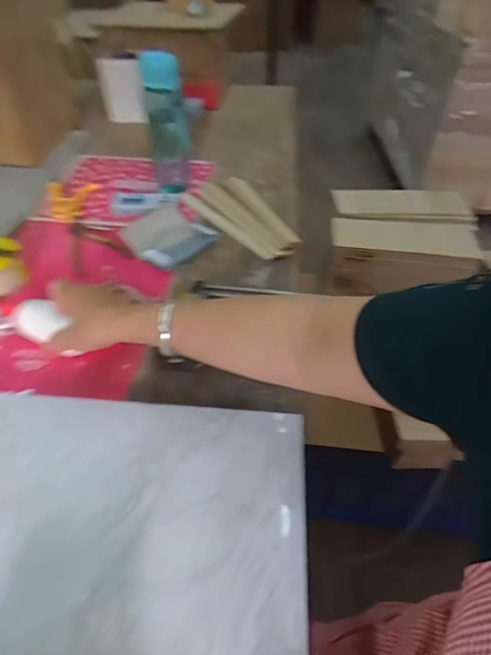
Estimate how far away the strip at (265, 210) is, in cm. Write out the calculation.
Opposite edges: (229, 177), (296, 244)
True size ≈ 18.0 cm
Size in the image = √((296 − 229)² + (244 − 177)²) = 95 px
Focal length ≈ 400 px
Depth = focal length × true size / size in the image = 400 × 18.0 / 95 = 75.8 cm
